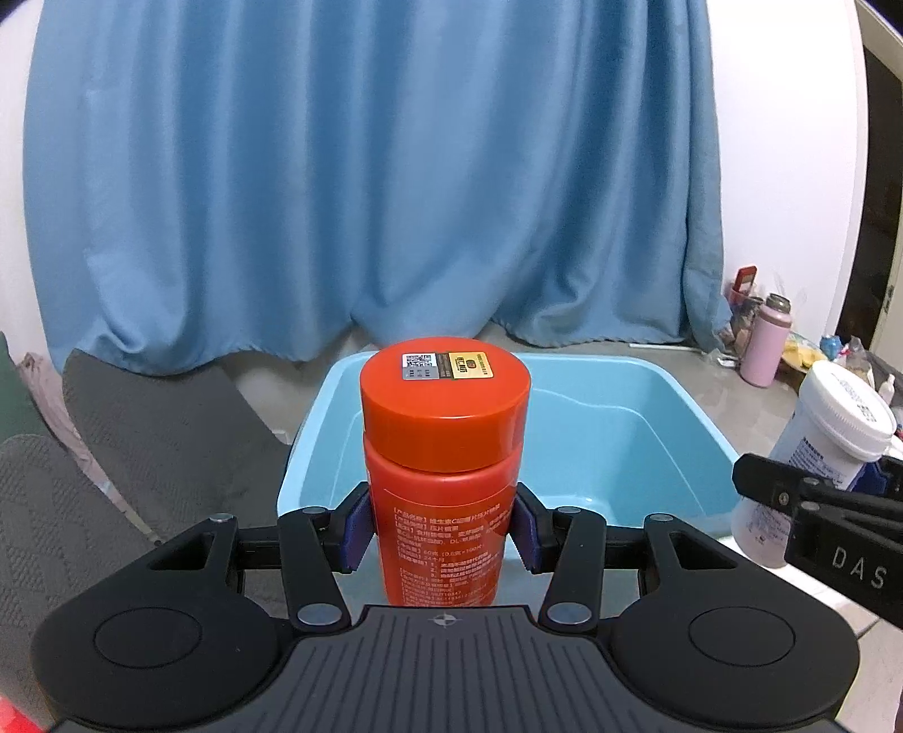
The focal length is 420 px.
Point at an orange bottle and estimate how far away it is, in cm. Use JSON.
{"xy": [443, 403], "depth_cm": 9.5}
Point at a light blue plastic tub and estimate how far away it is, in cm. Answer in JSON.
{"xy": [616, 441], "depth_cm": 41.1}
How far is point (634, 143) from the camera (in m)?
0.63
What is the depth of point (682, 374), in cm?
72.8
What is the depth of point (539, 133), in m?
0.60
